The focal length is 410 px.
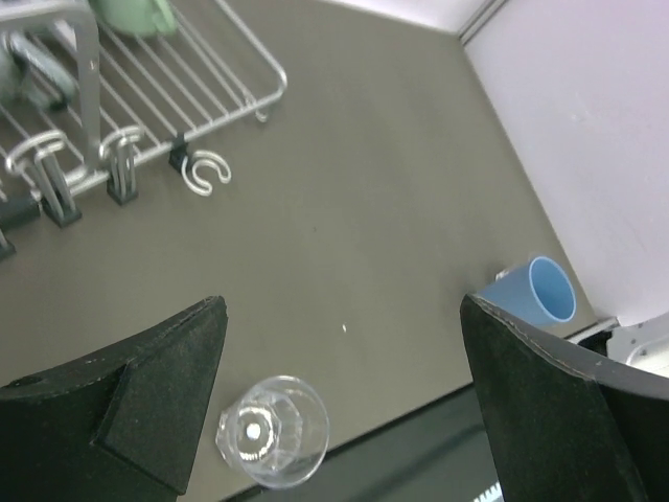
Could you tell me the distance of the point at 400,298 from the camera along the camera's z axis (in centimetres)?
55.8

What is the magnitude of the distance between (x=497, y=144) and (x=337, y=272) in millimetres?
531

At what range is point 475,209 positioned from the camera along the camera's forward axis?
2.373ft

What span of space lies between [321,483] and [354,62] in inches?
25.49

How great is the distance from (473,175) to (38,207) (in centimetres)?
66.8

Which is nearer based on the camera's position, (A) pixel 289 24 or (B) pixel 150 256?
(B) pixel 150 256

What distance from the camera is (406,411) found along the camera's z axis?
495 millimetres

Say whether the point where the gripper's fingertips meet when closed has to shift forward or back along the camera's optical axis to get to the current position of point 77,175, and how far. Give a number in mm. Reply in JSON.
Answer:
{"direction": "forward", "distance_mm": 178}

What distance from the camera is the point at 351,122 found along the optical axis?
648mm

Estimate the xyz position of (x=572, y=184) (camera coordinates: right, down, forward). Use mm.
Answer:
(482, -139, 839)

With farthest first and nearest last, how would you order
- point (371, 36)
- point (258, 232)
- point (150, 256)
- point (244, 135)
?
point (371, 36) → point (244, 135) → point (258, 232) → point (150, 256)

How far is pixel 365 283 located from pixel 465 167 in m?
0.359

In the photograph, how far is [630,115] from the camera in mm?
744

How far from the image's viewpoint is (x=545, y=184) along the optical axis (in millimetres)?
881

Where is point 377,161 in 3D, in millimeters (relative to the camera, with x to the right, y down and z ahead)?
(60, -142, 643)

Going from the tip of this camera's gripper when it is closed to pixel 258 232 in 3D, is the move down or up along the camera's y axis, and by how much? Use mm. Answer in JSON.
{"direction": "up", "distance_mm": 42}

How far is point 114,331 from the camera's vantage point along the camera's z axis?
0.373 m

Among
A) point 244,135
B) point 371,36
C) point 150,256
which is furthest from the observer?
point 371,36

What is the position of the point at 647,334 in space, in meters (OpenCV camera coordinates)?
(0.353, 0.094, 0.463)

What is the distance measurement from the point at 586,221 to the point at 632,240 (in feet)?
0.290

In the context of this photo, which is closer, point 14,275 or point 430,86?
point 14,275

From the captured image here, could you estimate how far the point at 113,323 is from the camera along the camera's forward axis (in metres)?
0.375

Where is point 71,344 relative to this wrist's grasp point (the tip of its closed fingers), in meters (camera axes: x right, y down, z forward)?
(-0.235, 0.062, 0.203)

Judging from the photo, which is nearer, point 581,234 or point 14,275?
point 14,275

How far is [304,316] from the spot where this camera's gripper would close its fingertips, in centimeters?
33.4

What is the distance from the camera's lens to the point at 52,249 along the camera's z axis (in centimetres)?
37.3

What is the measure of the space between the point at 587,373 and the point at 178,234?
425 mm
